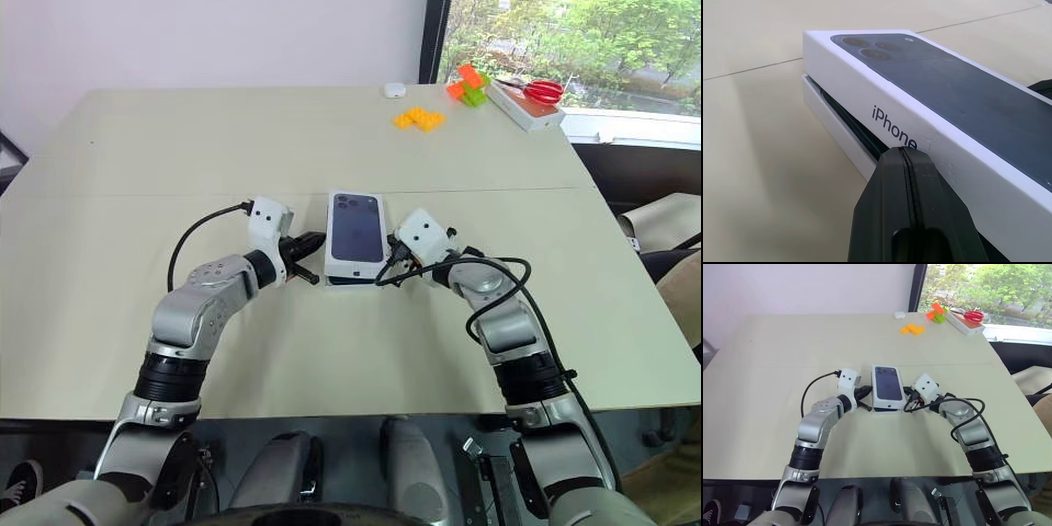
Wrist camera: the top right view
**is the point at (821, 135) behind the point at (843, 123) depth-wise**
yes

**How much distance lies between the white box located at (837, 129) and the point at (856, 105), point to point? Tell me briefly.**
About 0.026 m apart.

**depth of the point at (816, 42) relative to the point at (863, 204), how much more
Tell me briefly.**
I'd say 0.063 m.

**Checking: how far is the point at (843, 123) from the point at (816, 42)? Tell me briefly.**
0.046 m or so.

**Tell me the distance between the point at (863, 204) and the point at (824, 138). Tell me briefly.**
They're about 0.088 m apart.

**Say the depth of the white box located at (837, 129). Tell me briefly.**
0.140 m, roughly.

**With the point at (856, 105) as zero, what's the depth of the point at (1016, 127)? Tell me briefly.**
-0.020 m, approximately.

